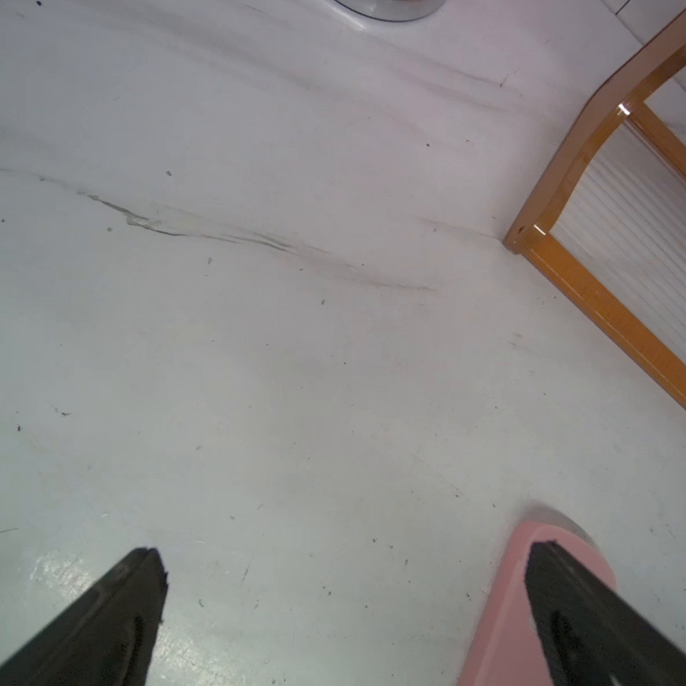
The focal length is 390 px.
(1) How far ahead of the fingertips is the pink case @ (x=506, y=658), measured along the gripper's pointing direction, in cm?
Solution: 7.0 centimeters
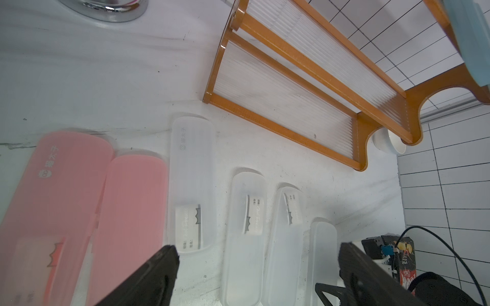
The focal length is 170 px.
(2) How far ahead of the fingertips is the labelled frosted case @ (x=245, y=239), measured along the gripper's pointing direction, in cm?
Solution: 15.9 centimeters
